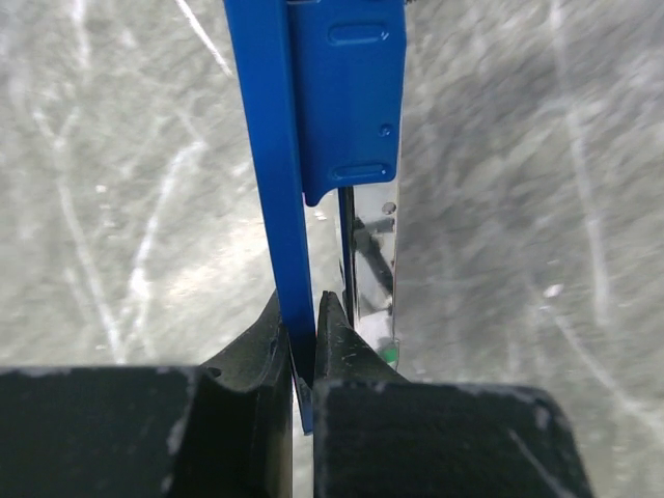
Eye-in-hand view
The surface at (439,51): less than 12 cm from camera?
no
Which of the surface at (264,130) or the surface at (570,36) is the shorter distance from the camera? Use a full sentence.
Depth-wise, of the surface at (264,130) and the surface at (570,36), the nearer is the surface at (264,130).
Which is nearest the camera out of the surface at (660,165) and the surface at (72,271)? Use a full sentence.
Comparing the surface at (660,165) and the surface at (72,271), the smaller distance from the camera belongs to the surface at (660,165).
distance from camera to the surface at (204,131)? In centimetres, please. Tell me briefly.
The surface at (204,131) is at a depth of 23.0 cm.
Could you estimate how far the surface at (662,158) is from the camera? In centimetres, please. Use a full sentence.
The surface at (662,158) lies at roughly 21.0 cm from the camera.
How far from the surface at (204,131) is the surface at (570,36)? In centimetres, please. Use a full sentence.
The real-world distance between the surface at (570,36) and the surface at (204,131) is approximately 20.2 cm.
